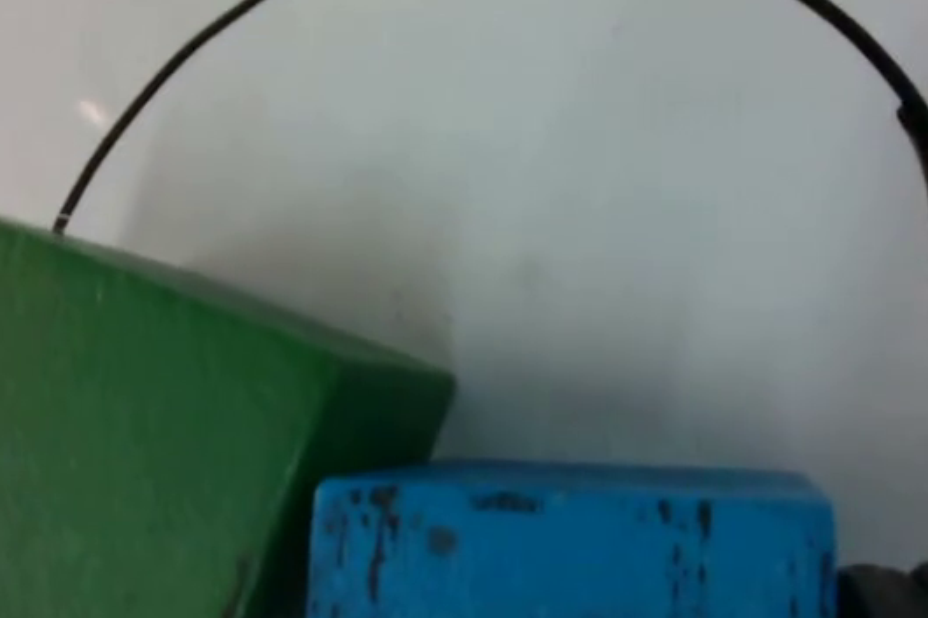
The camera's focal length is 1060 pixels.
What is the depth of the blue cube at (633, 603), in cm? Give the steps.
True size ≈ 5.0 cm
Endpoints: (307, 603), (836, 603)
Size in pixels = 836 - 307 = 529 px
Depth = focal length × true size / size in pixels = 1060 × 5.0 / 529 = 10.0 cm
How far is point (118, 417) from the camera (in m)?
0.12
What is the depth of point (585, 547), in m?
0.10
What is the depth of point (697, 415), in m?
0.15
